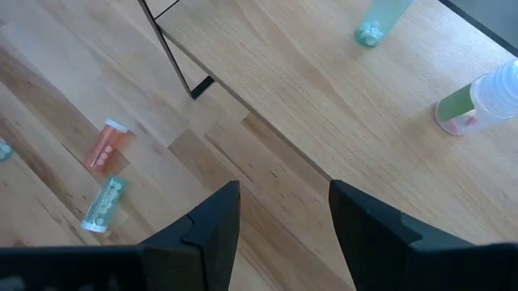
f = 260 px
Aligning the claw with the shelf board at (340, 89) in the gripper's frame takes 5.1 centimetres right and 2.5 centimetres up.
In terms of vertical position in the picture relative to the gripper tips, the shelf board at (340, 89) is further up.
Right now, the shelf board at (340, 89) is 13.2 centimetres from the gripper tips.
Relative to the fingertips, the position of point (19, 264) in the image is lower.
